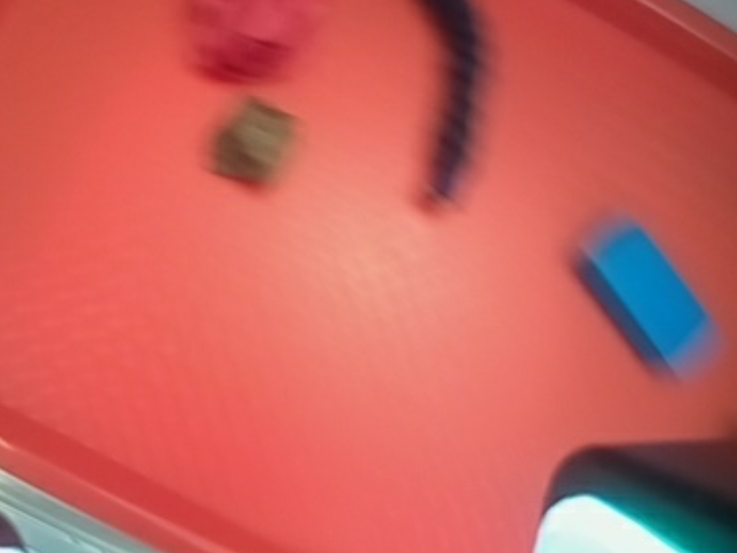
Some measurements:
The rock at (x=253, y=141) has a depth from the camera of 25.1cm.
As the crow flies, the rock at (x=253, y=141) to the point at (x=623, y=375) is 18.2cm.
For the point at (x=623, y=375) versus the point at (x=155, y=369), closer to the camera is the point at (x=155, y=369).
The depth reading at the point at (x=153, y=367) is 24.5cm.
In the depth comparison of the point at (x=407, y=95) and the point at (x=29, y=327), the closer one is the point at (x=29, y=327).
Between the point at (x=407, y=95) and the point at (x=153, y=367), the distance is 15.0cm.
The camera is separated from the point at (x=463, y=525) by 26.7cm.
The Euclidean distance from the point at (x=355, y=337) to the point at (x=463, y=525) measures 8.7cm.
